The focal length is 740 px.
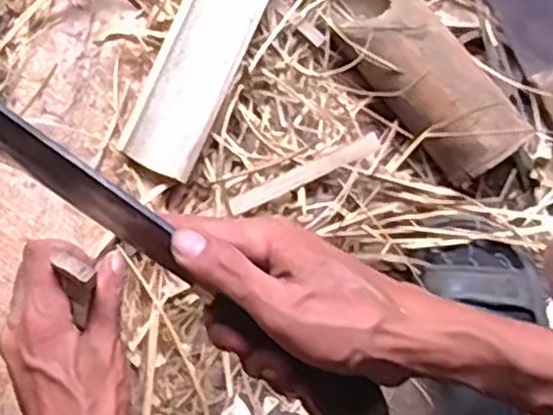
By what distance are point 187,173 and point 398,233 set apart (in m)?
0.197

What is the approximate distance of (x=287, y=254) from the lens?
358mm

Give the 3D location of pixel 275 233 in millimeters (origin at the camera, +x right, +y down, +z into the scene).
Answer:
(-1, 12, 365)

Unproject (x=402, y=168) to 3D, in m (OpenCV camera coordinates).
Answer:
(0.118, -0.038, 0.722)

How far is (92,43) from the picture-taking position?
63.8cm

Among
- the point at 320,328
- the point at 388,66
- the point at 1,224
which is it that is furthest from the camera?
the point at 388,66

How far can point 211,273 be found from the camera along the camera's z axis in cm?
34.4

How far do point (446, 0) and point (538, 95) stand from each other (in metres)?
0.130

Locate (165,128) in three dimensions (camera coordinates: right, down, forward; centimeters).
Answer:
(-9.3, -6.6, 61.5)

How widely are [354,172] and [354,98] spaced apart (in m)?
0.080

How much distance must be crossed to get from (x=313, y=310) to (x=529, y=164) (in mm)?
457

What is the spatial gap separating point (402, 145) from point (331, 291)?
396mm

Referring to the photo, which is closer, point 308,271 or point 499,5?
point 308,271

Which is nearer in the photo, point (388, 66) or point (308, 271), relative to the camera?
point (308, 271)

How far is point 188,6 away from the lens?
0.638 meters

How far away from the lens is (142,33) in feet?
2.065

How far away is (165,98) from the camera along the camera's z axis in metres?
0.621

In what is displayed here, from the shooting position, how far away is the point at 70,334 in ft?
1.291

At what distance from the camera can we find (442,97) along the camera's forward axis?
67.2 cm

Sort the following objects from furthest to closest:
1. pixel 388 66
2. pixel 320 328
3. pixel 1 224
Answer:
pixel 388 66 → pixel 1 224 → pixel 320 328

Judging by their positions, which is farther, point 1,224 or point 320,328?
point 1,224

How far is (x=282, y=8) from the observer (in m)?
0.682

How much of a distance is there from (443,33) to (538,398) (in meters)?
0.403
